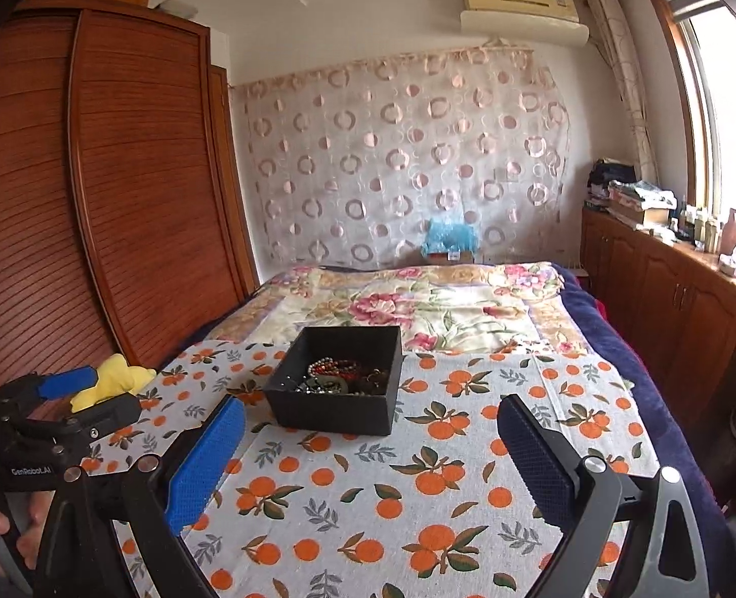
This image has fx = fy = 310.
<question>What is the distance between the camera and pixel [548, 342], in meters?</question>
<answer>Maybe 0.836 m.</answer>
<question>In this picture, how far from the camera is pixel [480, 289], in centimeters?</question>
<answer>The camera is 124.6 cm from pixel [480, 289].</answer>
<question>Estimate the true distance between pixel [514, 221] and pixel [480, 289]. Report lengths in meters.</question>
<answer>About 0.955 m.</answer>
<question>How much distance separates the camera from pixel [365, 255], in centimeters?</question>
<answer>It's 224.2 cm away.</answer>
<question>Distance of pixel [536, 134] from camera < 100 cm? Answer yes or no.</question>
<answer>No</answer>
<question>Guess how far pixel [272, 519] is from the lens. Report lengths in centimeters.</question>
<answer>Looks like 21.0 cm.</answer>
